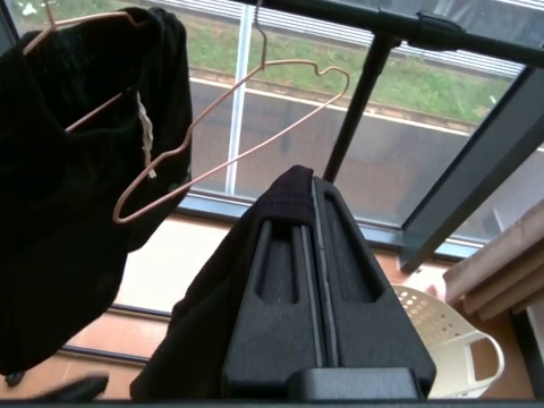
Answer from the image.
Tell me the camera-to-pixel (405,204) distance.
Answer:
147.4 cm
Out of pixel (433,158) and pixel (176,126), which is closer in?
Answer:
Pixel (176,126)
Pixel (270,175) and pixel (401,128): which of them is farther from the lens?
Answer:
Pixel (270,175)
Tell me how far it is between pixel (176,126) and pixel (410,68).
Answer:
69.9 cm
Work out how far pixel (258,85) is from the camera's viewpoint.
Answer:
110.5 cm
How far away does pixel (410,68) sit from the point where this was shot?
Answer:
100.5 cm
